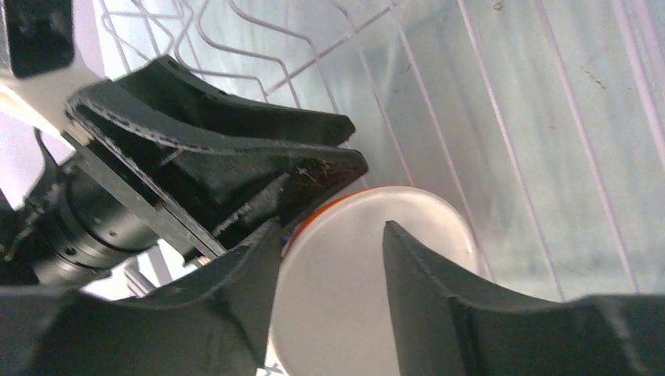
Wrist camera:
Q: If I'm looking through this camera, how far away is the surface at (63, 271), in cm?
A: Around 18.3 cm
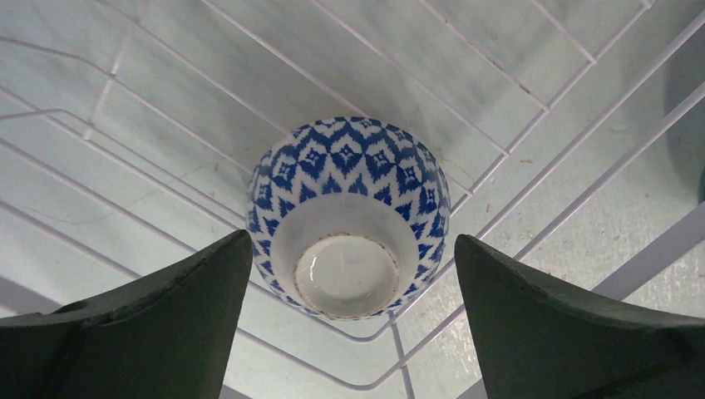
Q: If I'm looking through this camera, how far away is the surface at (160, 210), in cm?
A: Around 23.9 cm
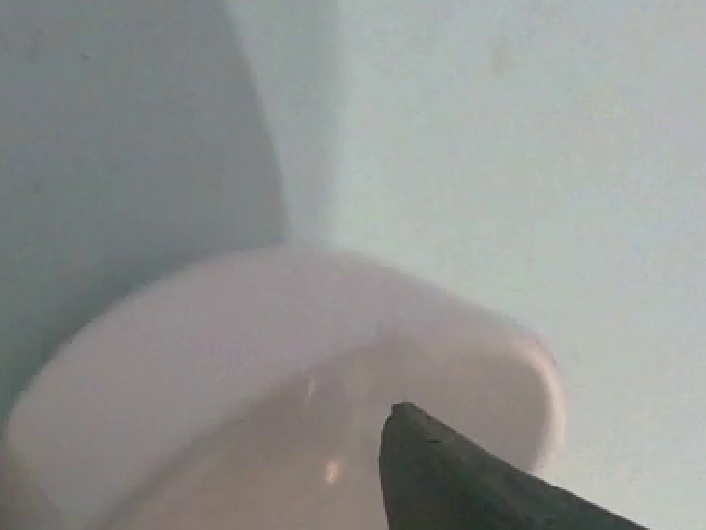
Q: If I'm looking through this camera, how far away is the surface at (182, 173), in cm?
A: Around 16.0 cm
